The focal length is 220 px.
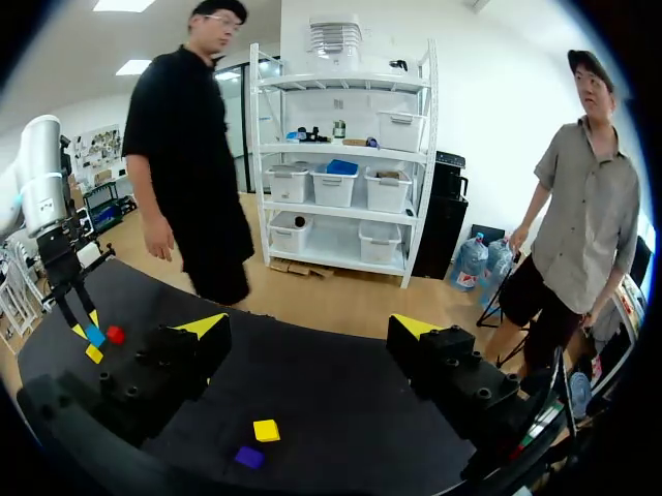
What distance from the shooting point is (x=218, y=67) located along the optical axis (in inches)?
92.33

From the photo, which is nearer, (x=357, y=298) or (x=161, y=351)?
(x=161, y=351)

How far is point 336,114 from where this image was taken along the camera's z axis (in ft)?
5.02

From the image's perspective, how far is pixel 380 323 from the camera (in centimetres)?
127.1

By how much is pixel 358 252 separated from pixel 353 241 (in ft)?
0.56

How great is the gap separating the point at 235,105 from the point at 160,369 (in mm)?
3735

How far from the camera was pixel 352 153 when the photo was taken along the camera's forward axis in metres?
1.24

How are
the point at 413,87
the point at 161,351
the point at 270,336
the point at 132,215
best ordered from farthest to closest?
the point at 132,215 → the point at 413,87 → the point at 270,336 → the point at 161,351

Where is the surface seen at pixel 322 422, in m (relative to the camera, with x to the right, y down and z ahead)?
(0.009, 0.273, 0.244)

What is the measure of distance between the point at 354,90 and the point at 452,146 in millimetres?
912

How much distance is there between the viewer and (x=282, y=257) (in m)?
1.72

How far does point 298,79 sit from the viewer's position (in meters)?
1.08

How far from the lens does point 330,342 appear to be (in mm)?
382

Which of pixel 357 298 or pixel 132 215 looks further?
pixel 132 215

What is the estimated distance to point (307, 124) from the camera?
163.4 cm

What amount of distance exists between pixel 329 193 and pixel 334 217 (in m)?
0.61

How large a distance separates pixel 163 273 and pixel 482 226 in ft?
9.76

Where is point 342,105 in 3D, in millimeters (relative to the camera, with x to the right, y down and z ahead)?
(209, -1062, 1482)

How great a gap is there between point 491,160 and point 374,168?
3.599ft

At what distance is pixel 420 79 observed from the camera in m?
0.90

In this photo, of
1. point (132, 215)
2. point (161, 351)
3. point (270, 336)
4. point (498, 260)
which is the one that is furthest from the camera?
point (132, 215)

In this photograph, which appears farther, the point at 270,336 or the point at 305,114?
the point at 305,114

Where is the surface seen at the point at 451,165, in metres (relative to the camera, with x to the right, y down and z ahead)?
(1.012, -0.560, 1.344)
